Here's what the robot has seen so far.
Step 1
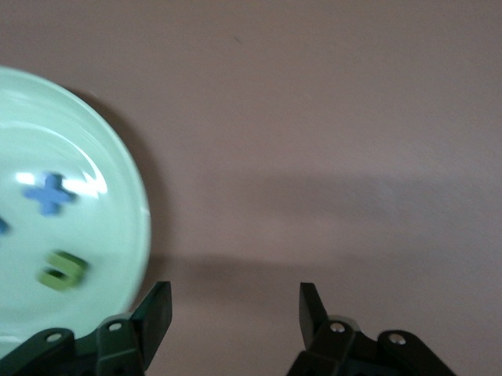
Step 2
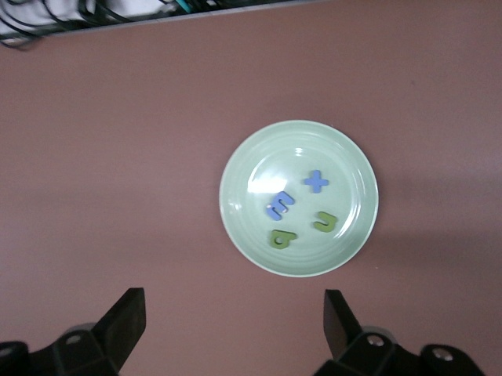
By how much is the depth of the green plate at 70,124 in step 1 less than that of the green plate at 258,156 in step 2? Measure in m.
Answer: 0.206 meters
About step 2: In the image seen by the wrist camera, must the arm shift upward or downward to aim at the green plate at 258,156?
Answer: Up
